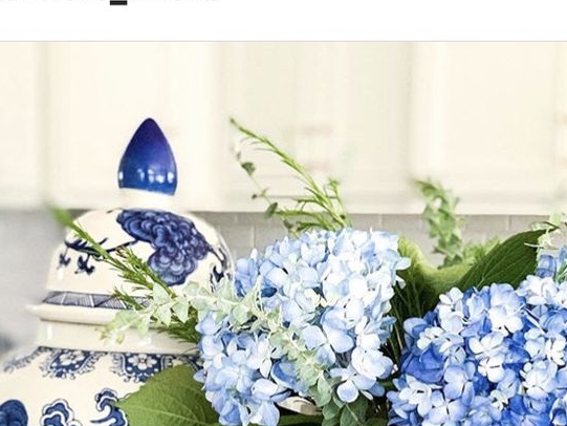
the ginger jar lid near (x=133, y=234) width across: 0.14m
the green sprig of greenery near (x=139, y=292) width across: 0.05m
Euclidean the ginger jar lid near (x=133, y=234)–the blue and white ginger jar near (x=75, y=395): 0.13m
